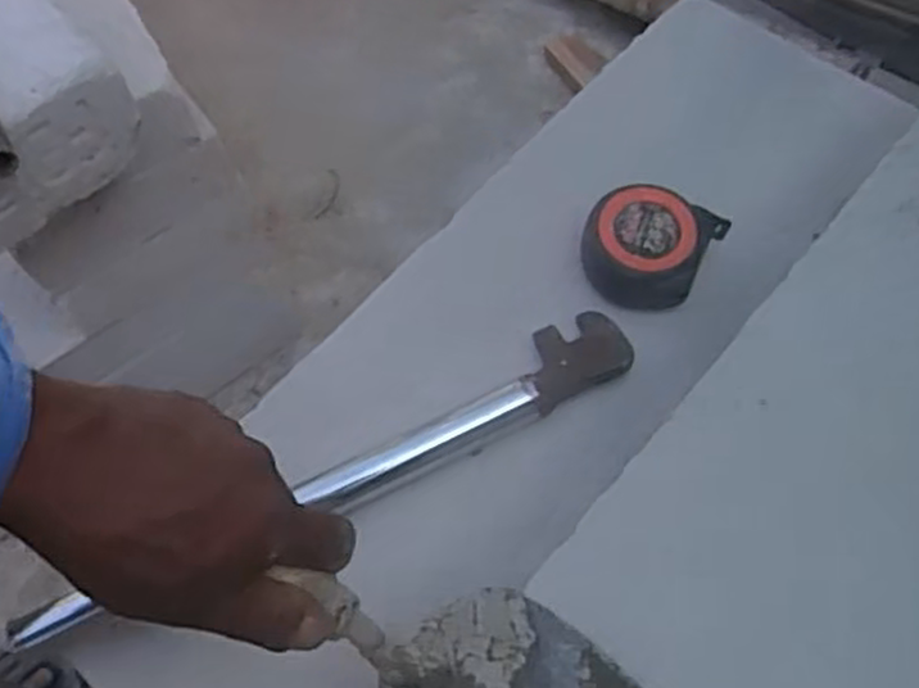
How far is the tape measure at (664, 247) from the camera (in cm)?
56.9
